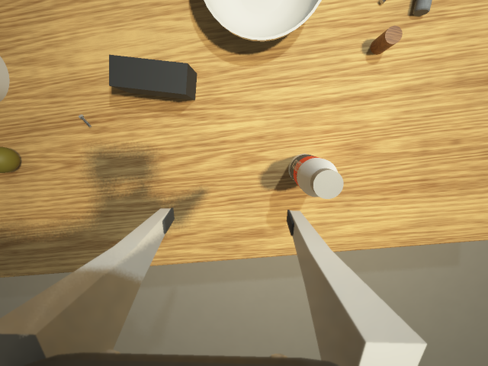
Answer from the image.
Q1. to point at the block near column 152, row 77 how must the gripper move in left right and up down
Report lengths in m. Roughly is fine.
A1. Left 0.11 meters, up 0.09 meters.

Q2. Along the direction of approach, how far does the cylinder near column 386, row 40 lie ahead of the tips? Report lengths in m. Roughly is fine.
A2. 0.20 meters.

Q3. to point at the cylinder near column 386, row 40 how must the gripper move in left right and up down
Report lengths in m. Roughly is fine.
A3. Right 0.18 meters, up 0.13 meters.

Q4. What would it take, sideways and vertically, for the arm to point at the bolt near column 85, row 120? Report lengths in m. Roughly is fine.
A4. Left 0.24 meters, up 0.03 meters.

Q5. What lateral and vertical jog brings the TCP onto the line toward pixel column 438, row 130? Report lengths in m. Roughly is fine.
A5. Right 0.29 meters, up 0.02 meters.

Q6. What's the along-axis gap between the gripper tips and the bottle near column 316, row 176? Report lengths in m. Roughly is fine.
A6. 0.09 meters.

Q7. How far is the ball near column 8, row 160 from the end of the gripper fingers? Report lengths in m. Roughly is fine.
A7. 0.40 meters.

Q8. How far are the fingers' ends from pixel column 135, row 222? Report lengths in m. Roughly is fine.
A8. 0.29 meters.

